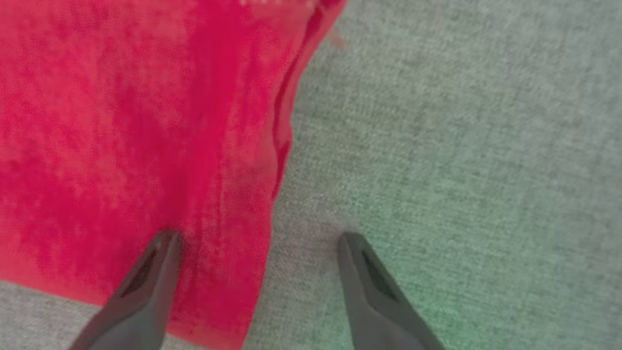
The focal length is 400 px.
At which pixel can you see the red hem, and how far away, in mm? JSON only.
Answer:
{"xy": [221, 247], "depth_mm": 95}

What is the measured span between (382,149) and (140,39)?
6.2cm

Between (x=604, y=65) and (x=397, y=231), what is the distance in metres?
0.063

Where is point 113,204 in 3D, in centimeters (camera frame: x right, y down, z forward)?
(-4.7, 0.7, 9.2)

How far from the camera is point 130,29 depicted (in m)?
0.087

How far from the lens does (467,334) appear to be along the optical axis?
10.8 centimetres

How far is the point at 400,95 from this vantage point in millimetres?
100

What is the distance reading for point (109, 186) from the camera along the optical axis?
0.298 ft

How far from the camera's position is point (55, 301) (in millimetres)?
96

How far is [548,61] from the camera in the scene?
0.339 feet

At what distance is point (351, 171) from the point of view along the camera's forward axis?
0.101 meters

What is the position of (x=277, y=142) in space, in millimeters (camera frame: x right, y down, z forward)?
(-8, -7, 93)

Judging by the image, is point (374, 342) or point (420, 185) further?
point (420, 185)

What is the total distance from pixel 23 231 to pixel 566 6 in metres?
0.142

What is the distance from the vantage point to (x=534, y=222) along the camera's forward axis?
107mm

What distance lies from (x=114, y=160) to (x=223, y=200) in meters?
0.028
